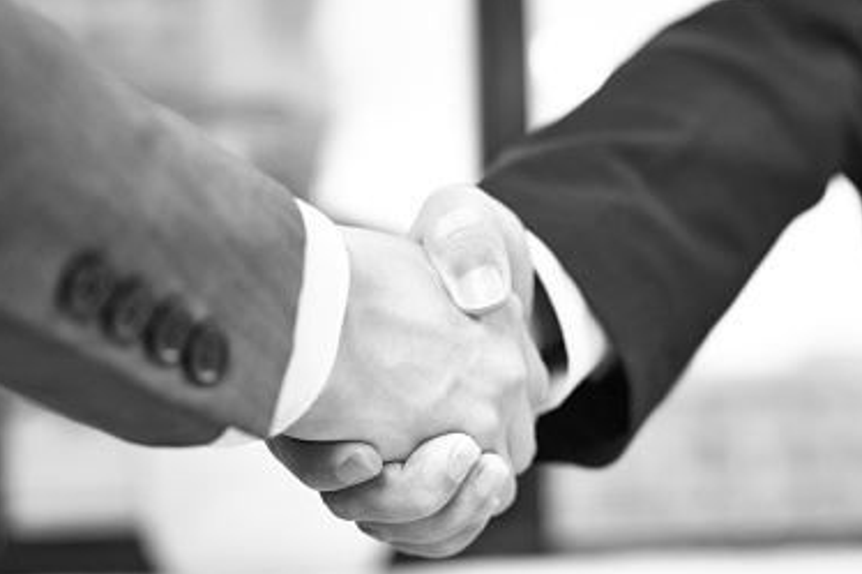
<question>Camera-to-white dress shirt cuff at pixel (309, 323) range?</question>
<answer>Approx. 75.3 centimetres</answer>
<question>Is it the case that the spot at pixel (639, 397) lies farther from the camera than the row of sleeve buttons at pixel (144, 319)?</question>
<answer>Yep</answer>
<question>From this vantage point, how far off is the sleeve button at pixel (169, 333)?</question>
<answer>Approx. 69.2 centimetres</answer>
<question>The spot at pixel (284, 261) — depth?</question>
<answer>Approx. 73.2 centimetres</answer>
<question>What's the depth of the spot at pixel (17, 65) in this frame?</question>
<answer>Approx. 64.5 centimetres</answer>
